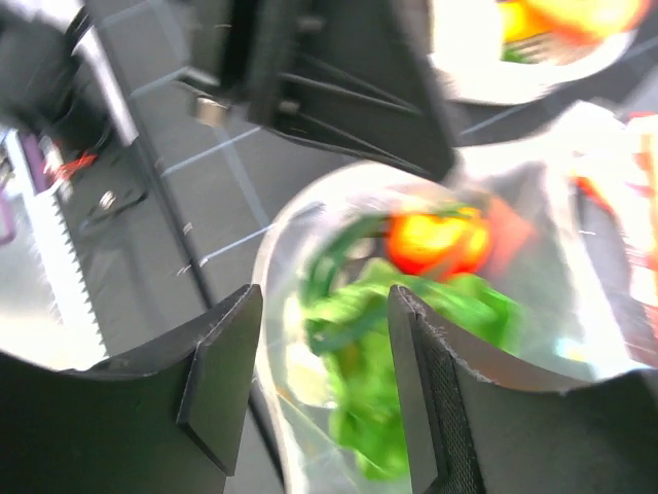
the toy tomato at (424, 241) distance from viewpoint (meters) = 0.298
